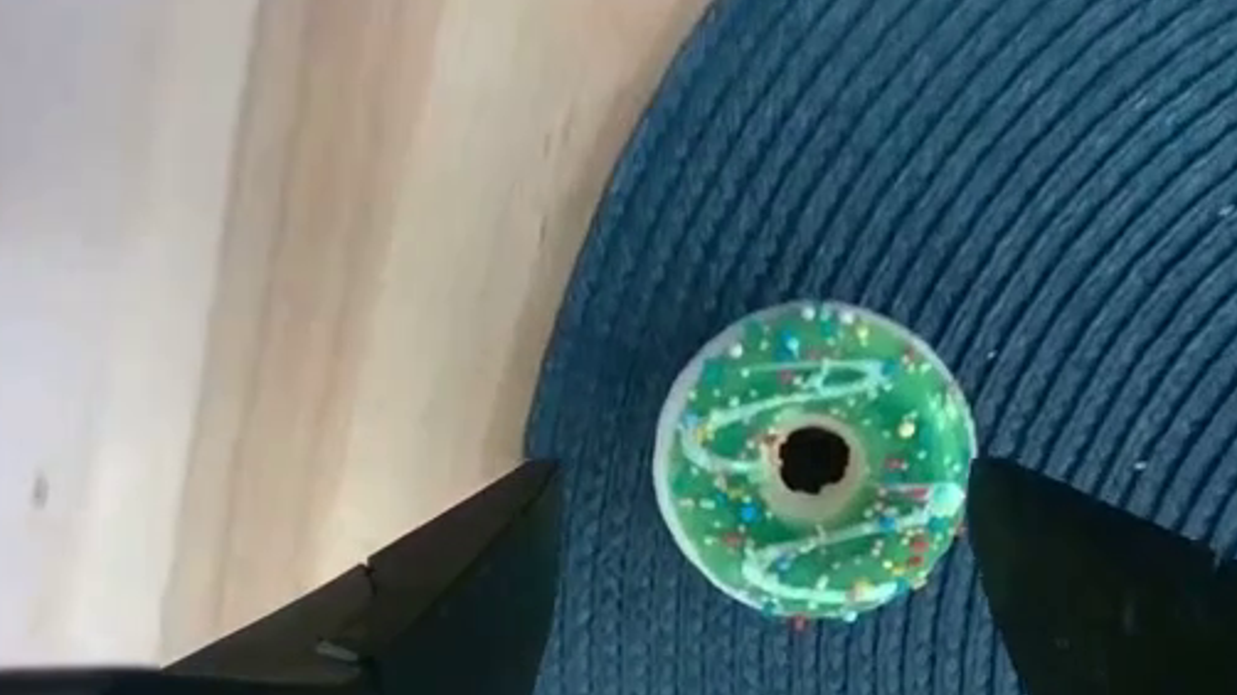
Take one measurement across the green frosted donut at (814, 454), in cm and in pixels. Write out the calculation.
Actual size ≈ 4.8 cm
Edge pixels: (779, 615), (844, 307)
Size in the image = √((844 − 779)² + (615 − 307)²) = 315 px
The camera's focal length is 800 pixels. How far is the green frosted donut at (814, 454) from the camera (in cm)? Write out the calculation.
Distance = focal length × actual size / size in the image = 800 × 4.8 / 315 = 12.2 cm
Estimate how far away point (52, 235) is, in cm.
14.2
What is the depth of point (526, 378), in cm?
13.9
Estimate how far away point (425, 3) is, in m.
0.135
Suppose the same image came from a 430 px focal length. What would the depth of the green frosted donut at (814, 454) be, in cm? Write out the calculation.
Distance = focal length × actual size / size in the image = 430 × 4.8 / 315 = 6.6 cm
